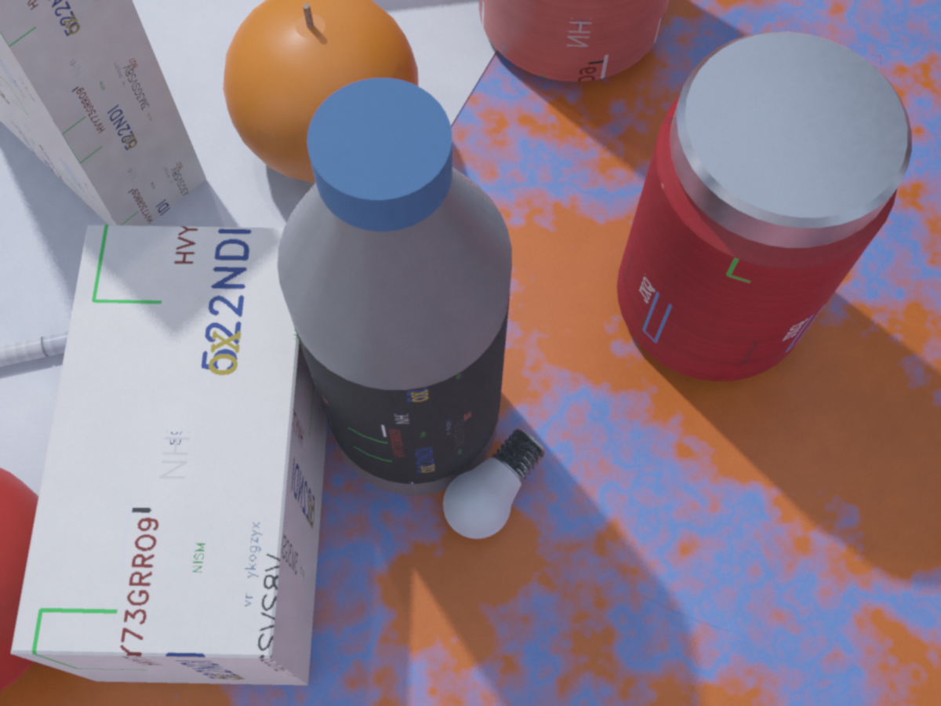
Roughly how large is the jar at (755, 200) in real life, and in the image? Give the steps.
Real size ≈ 12.3 cm
Edge pixels: (659, 361), (847, 48)
Apparent size = sqrt((847 - 659)^2 + (361 - 48)^2) = 365 px
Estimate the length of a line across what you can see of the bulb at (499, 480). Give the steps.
Real size ≈ 4.0 cm
Edge pixels: (452, 528), (538, 442)
Apparent size = sqrt((538 - 452)^2 + (528 - 442)^2) = 122 px
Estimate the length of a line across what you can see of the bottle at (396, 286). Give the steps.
Real size ≈ 5.7 cm
Edge pixels: (293, 323), (512, 246)
Apparent size = sqrt((512 - 293)^2 + (323 - 246)^2) = 232 px
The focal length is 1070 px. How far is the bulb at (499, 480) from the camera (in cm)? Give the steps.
Distance from the camera = focal length * real size / apparent size = 1070 * 4.0 / 122 = 35.1 cm
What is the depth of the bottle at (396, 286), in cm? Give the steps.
Distance from the camera = focal length * real size / apparent size = 1070 * 5.7 / 232 = 26.3 cm
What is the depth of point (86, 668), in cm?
30.8
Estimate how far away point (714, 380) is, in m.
0.378
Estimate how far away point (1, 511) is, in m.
0.305
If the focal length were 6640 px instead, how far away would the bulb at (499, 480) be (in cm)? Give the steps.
Distance from the camera = focal length * real size / apparent size = 6640 * 4.0 / 122 = 217.7 cm
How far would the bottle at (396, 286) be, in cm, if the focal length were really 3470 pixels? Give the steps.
Distance from the camera = focal length * real size / apparent size = 3470 * 5.7 / 232 = 85.3 cm
